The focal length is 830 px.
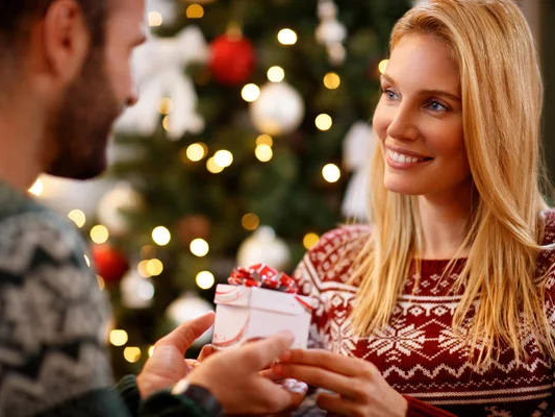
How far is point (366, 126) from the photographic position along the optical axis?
3.59 metres

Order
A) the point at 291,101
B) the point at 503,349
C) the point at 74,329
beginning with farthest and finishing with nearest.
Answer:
the point at 291,101 → the point at 503,349 → the point at 74,329

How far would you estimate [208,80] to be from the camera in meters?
3.90

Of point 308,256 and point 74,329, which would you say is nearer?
point 74,329

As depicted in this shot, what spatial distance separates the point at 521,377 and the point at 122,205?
2.51 meters

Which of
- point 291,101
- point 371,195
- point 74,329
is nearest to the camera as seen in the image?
point 74,329

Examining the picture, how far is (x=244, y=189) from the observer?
3.85 m

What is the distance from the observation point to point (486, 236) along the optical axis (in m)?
1.83

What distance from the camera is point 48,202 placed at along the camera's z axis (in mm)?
3953

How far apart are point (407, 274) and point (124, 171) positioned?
2.25 meters

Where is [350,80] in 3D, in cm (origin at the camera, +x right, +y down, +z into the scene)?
(33, -57, 372)

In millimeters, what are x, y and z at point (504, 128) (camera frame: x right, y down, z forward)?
(484, -170, 1773)

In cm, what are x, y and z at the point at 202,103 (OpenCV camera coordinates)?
(-35, -48, 381)

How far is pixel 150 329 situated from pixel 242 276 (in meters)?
2.62

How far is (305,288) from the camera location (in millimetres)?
2025

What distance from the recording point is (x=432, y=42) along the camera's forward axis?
1.77m

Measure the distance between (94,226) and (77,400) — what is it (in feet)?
10.5

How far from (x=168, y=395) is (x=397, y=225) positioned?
1.00m

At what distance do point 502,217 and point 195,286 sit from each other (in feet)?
7.04

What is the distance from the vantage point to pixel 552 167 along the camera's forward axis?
468 centimetres

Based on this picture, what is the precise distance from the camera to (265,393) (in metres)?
1.23

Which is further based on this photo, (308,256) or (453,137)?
(308,256)

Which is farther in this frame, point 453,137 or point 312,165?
point 312,165
